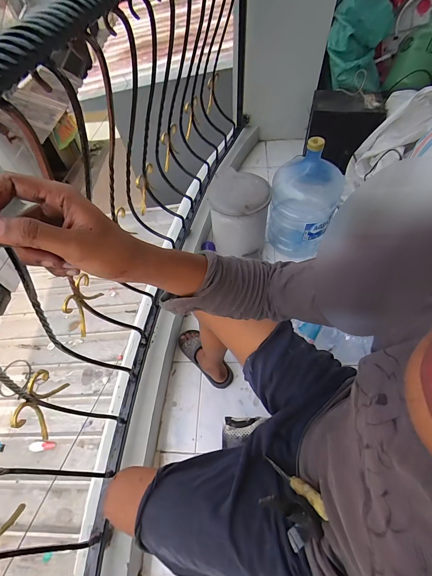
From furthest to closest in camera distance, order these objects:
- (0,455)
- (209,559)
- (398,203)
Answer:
(0,455), (398,203), (209,559)

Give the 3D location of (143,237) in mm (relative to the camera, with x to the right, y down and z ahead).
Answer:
(-275, -191, 1084)

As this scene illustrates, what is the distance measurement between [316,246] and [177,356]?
741mm

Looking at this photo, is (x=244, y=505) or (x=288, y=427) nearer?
(x=244, y=505)

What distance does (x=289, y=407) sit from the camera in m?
0.528

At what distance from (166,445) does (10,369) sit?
201.9cm

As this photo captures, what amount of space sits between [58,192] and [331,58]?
1.849m

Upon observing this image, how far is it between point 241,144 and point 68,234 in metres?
1.710

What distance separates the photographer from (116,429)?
0.799 meters

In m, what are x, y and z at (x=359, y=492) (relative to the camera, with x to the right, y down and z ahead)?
(0.153, 0.218, 0.304)

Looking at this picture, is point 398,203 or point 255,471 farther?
point 398,203

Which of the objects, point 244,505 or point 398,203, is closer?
point 244,505

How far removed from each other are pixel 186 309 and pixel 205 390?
74.5 centimetres

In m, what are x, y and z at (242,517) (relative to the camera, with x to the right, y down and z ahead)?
(0.043, 0.372, 0.461)

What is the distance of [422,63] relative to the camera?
1.572 m

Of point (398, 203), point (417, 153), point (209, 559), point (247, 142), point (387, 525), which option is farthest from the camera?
point (247, 142)

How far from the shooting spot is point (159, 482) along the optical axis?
515 mm

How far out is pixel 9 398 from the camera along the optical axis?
2.169 m

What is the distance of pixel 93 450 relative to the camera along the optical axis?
1873 millimetres

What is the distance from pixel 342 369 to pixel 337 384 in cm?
3.7

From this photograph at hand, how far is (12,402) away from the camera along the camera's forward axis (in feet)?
6.915

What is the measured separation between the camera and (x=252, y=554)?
1.428 feet

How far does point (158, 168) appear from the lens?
115.3 cm
